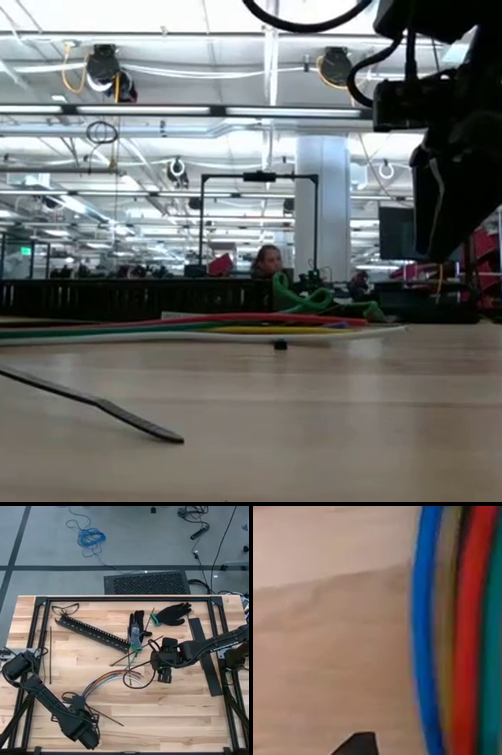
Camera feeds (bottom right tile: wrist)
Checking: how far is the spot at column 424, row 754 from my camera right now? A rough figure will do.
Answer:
Looks like 12 centimetres.
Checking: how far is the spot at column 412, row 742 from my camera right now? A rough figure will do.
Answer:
Looks like 12 centimetres.
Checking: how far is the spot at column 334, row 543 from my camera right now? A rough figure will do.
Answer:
Looks like 12 centimetres.
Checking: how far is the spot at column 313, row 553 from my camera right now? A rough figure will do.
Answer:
Looks like 12 centimetres.
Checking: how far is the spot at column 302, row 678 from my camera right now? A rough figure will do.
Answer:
Looks like 13 centimetres.
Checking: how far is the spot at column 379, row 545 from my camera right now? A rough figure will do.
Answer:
Looks like 12 centimetres.
